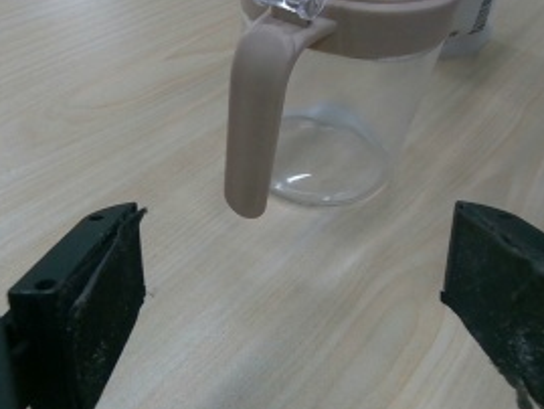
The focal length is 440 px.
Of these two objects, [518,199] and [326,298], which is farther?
[518,199]

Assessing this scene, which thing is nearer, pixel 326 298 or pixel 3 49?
pixel 326 298

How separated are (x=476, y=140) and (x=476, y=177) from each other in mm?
32

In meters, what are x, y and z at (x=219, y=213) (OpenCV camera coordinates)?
(-0.023, 0.004, 0.191)

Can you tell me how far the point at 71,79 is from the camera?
0.25 metres

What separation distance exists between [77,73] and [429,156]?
0.20 m

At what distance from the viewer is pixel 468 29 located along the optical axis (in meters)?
0.28

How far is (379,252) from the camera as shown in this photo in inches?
7.24

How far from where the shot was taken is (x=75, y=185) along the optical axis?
0.635ft

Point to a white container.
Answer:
[472, 3]

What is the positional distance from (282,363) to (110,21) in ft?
0.86

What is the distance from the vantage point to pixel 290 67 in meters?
0.12

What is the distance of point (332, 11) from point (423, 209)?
0.354ft

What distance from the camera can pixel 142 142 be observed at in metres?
0.22

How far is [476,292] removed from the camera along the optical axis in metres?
0.08

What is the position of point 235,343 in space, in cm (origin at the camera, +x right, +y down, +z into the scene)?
(-1.3, 4.8, 15.2)

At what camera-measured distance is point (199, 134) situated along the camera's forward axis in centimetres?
22.5

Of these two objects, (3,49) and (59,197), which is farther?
(3,49)
